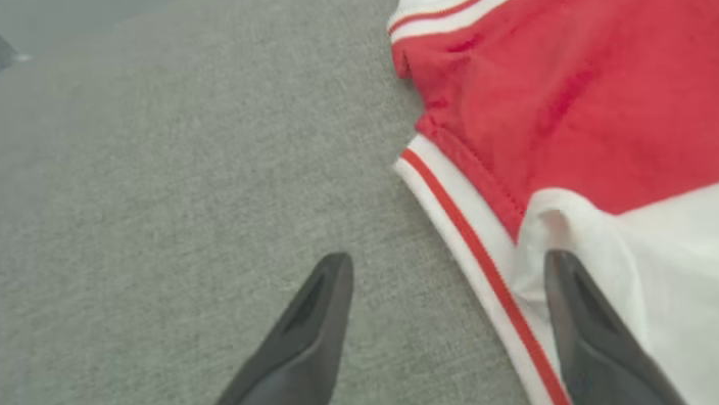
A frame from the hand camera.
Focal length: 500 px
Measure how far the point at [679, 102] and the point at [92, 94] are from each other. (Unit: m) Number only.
0.236
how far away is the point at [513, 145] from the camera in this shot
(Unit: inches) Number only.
5.4
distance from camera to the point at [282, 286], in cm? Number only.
14.6
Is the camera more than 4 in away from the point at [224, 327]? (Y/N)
Y.
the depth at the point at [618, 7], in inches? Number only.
6.3
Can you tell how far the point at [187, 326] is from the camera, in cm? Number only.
14.8
